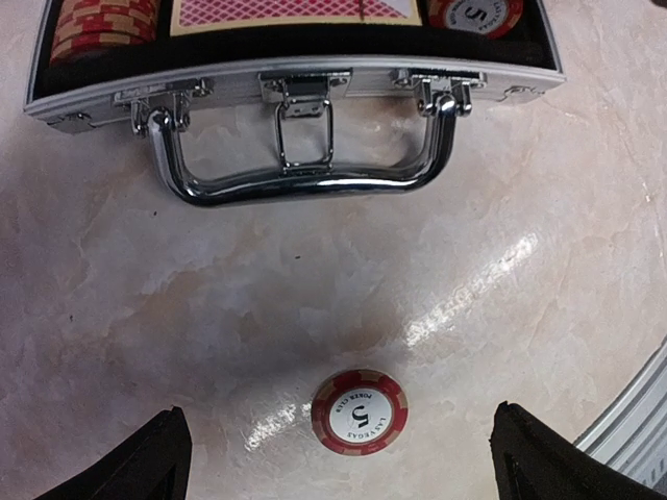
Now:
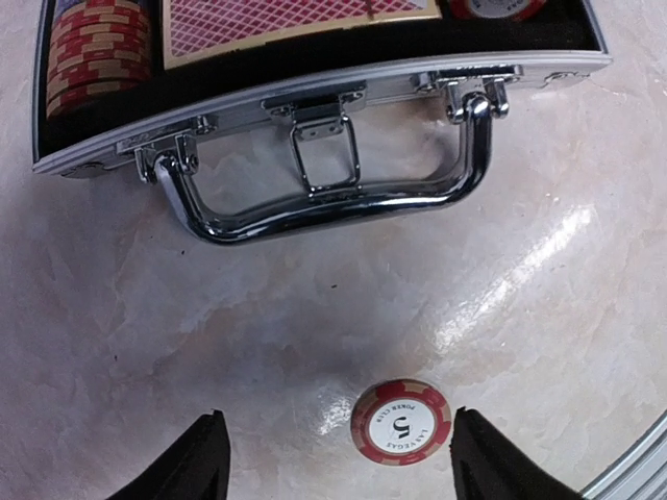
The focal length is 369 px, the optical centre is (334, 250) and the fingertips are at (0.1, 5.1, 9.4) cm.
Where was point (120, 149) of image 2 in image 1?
[118, 99]
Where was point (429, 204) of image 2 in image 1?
[394, 187]
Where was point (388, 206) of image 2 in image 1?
[356, 185]
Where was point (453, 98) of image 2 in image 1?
[425, 93]
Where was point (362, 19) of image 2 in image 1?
[354, 18]
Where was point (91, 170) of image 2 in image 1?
[76, 124]
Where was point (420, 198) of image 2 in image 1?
[386, 181]
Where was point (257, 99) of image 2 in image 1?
[256, 70]
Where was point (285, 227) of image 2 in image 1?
[259, 194]
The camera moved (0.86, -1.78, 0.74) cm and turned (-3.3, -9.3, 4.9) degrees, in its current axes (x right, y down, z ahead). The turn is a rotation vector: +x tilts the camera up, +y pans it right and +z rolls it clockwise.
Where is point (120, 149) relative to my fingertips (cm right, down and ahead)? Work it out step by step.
Same point in image 1: (118, 99)
Lens distortion: too large to triangulate
Depth ~ 9.9 cm
Right of the camera ~ -6.7 cm
Down from the camera ~ -3.2 cm
Offset = (right, down, depth) - fingertips = (-6.7, -3.2, 9.9) - (0.1, 5.1, 9.4) = (-6.8, -8.3, 0.5) cm
Between the fingers? no
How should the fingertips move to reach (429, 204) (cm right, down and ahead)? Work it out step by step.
Same point in image 1: (394, 187)
Lens distortion: small
Without the rotation = (394, 187) rotated by (3.3, 9.3, -4.9) degrees = (452, 154)
Parallax in y = 154 - 204 = -50 px
Pixels from centre = 154 - 250 = -96 px
Depth = (focal length * move down - pixels from centre * move ahead) / parallax = (369 * (-1.78) - (-96) * 0.74) / (-50) = (-656.82 - (-71.04)) / (-50) = -585.78 / (-50) = 11.7 cm
Right of the camera = (x - centre x) * depth / focal length = (429 - 334) * 11.7 / 369 = 3.0 cm
Down from the camera = (y - centre y) * depth / focal length = (204 - 250) * 11.7 / 369 = -1.5 cm
Offset = (right, down, depth) - fingertips = (3.0, -1.5, 11.7) - (0.1, 5.1, 9.4) = (2.9, -6.6, 2.3) cm
Between the fingers? no
